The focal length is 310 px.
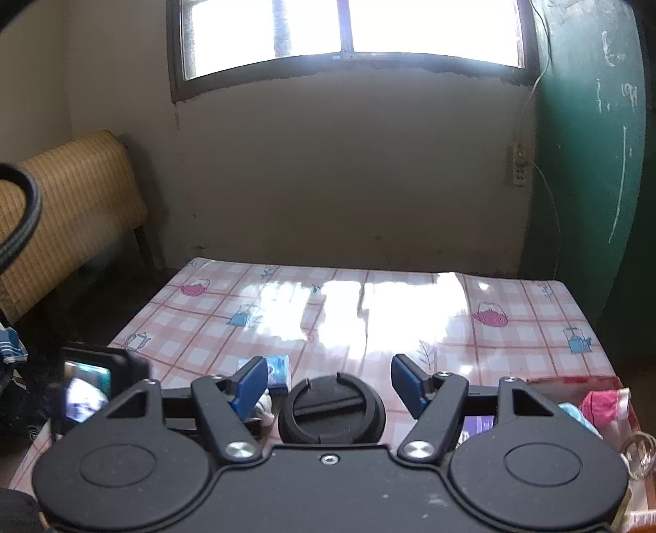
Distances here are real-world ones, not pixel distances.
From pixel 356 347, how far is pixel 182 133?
3.673ft

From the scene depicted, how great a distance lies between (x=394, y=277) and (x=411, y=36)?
898mm

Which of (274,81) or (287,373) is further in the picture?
(274,81)

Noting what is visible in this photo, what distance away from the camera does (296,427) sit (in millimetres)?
205

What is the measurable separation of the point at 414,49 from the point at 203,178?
95.8 centimetres

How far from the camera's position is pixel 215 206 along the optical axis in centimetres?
117.8

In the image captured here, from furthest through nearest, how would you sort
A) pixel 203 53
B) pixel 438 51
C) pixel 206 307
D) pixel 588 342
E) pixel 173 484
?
pixel 203 53 → pixel 438 51 → pixel 206 307 → pixel 588 342 → pixel 173 484

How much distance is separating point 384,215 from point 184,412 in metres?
1.10

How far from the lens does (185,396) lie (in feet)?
0.27

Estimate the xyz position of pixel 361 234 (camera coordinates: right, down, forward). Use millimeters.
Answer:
(121, -208, 1168)

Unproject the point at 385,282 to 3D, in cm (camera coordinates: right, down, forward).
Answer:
(10.4, -1.0, 56.5)

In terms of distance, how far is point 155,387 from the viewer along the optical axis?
8.0 centimetres

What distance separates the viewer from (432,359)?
402 mm

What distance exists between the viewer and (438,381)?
94 millimetres

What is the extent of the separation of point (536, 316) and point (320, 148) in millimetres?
883

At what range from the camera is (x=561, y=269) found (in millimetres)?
760

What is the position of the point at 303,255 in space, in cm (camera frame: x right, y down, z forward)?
(-11.2, -13.5, 125.0)

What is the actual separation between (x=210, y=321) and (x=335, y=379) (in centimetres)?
33.6

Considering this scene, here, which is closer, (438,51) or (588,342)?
(588,342)

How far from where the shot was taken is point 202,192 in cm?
115.3

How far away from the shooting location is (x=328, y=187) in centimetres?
108.6

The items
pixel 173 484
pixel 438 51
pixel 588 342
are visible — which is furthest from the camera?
pixel 438 51

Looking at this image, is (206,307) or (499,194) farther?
(499,194)
